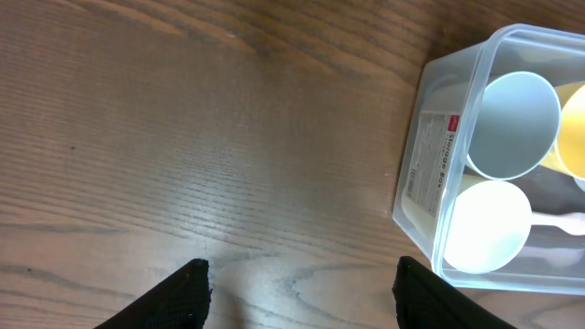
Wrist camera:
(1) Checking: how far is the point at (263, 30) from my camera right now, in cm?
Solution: about 26.1 centimetres
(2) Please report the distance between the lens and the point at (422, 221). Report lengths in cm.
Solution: about 24.3 centimetres
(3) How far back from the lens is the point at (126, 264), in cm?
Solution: about 28.8 centimetres
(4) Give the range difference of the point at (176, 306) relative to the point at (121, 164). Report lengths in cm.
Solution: about -19.1 centimetres
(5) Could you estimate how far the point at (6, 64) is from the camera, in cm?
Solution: about 24.3 centimetres
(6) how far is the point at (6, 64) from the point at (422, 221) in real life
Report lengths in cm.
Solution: about 35.6 centimetres
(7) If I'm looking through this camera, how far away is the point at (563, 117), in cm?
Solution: about 22.4 centimetres
